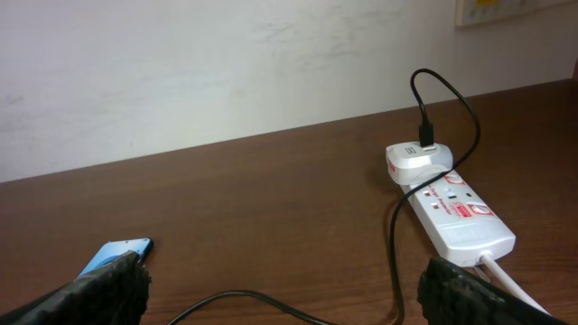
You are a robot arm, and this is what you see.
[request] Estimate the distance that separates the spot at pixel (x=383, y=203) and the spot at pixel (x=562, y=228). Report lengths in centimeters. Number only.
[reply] 17.1
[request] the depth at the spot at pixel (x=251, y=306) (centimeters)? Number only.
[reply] 27.7
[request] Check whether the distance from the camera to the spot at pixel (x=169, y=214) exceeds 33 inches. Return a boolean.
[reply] false
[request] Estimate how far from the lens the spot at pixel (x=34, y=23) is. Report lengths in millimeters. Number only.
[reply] 518
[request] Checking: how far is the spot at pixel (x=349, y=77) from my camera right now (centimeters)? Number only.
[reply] 57.5
